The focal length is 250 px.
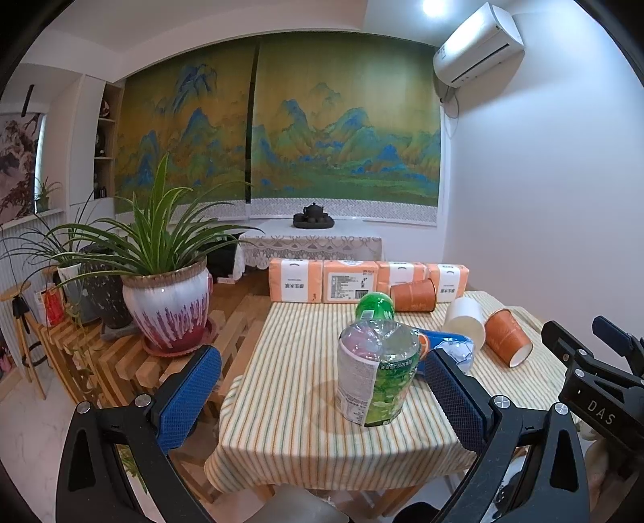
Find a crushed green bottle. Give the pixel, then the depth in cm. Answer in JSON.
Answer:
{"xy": [376, 306], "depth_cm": 38.1}

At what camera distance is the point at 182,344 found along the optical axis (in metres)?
0.347

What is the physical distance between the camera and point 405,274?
512 millimetres

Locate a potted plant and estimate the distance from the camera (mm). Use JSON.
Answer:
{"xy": [167, 302], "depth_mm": 300}

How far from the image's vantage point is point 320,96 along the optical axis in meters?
1.510

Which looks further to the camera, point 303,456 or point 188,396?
point 303,456

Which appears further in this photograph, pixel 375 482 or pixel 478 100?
pixel 478 100

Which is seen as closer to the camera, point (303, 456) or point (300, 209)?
point (303, 456)

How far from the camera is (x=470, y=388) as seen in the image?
0.072 metres

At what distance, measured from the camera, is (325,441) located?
8.40 inches

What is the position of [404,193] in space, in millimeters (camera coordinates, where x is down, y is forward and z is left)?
(-622, 1764, -623)

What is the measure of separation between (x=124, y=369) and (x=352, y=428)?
0.375 metres

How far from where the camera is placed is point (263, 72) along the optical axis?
1.413 metres

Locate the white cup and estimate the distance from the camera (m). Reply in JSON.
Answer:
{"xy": [465, 322], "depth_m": 0.327}

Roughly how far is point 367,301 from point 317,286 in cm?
14.1

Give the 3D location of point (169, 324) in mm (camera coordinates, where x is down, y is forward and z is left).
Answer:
(76, 313, 230)

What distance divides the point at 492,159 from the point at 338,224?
109.1cm

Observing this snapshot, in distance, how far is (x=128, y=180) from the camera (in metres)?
1.661

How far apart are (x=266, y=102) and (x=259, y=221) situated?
95.2cm

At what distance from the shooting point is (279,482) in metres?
0.205
